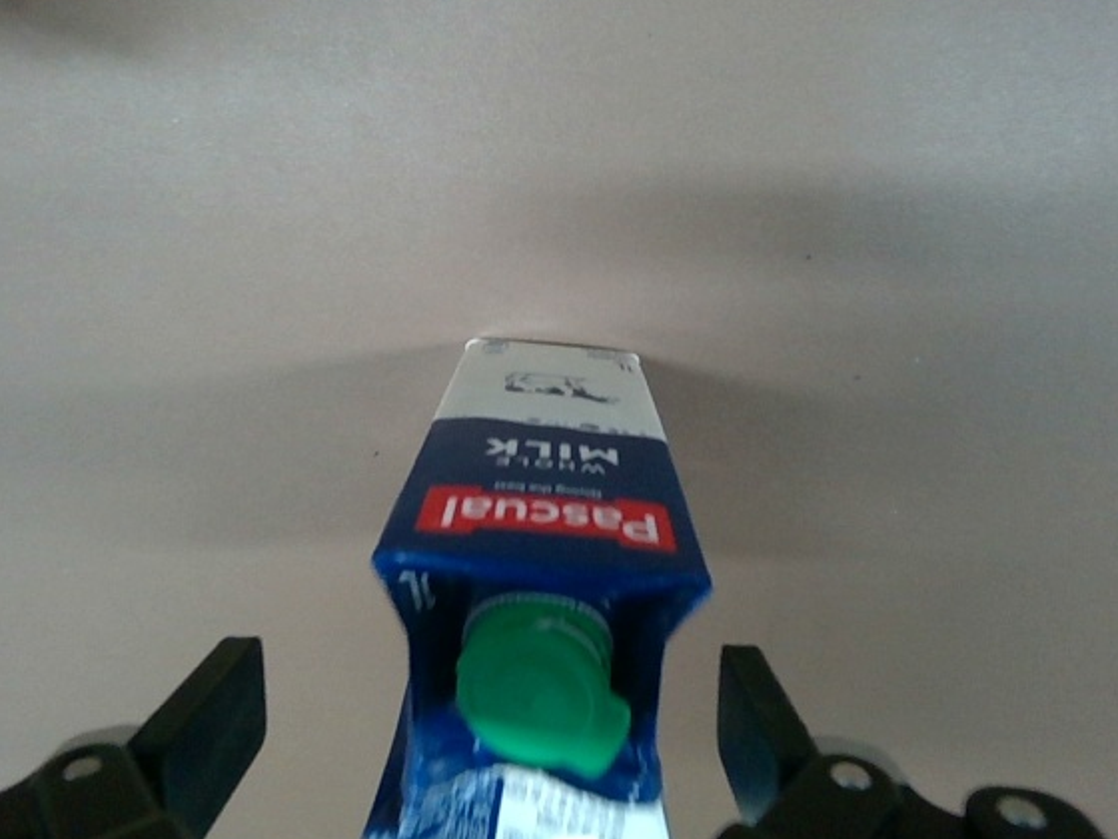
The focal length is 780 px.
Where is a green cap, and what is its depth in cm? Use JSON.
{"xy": [542, 706], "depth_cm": 15.0}
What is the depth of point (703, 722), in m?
0.394
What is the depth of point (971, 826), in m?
0.095
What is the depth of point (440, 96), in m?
0.307
